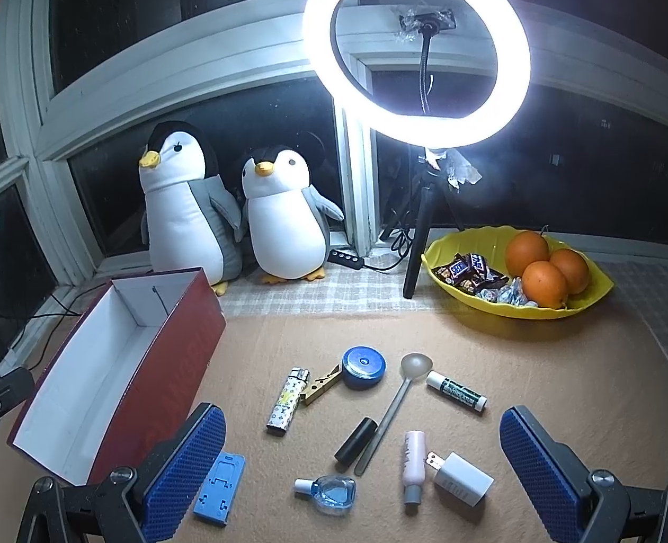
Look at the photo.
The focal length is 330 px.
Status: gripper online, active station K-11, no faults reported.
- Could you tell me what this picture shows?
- A two-jawed gripper faces a brown tabletop scattered with small household items, with an open box, two toy penguins, a yellow bowl of oranges and sweets, and a lit ring light by dark windows.
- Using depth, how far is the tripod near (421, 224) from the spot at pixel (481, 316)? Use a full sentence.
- A straight line from the tripod near (421, 224) to the spot at pixel (481, 316) would be 15.1 cm long.
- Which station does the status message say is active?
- The active station is K-11.
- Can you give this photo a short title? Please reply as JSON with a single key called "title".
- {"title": "Penguins Watching Over a Cluttered Table"}
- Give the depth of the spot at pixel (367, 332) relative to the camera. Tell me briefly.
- The depth of the spot at pixel (367, 332) is 41.6 cm.
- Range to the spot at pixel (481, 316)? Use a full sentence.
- Along the camera's viewing axis, the spot at pixel (481, 316) is 41.2 cm out.
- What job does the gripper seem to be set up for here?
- Probably picking up small items
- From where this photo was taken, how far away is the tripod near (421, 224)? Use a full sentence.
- Seen from the camera, the tripod near (421, 224) lies at a depth of 43.9 cm.
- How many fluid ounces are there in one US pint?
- There are 16 US fluid ounces in one US pint.
